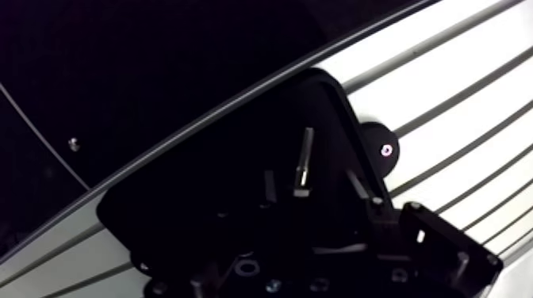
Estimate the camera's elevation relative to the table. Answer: 7.4 in
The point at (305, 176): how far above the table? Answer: 0.7 in
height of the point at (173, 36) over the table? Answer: 0.0 in
